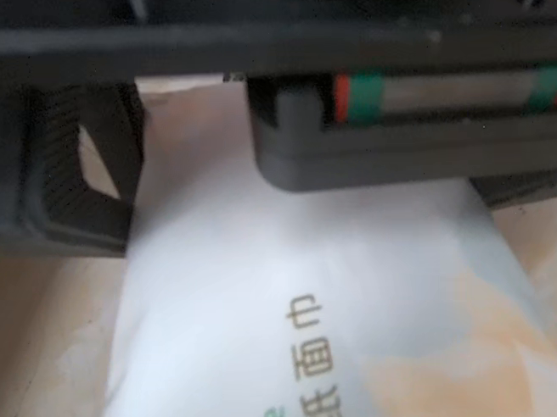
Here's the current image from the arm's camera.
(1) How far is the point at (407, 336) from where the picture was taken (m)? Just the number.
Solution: 0.085
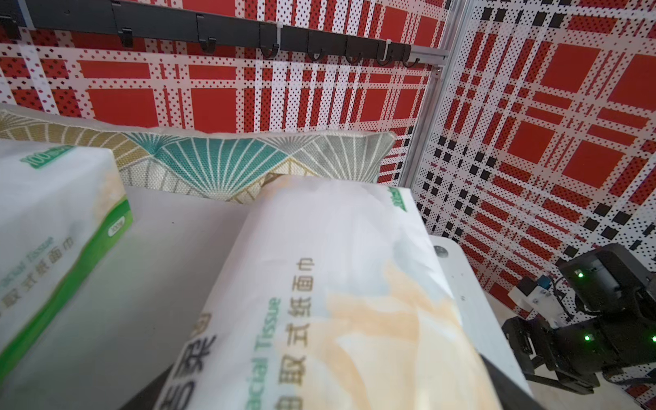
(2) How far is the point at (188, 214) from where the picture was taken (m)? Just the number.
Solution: 0.201
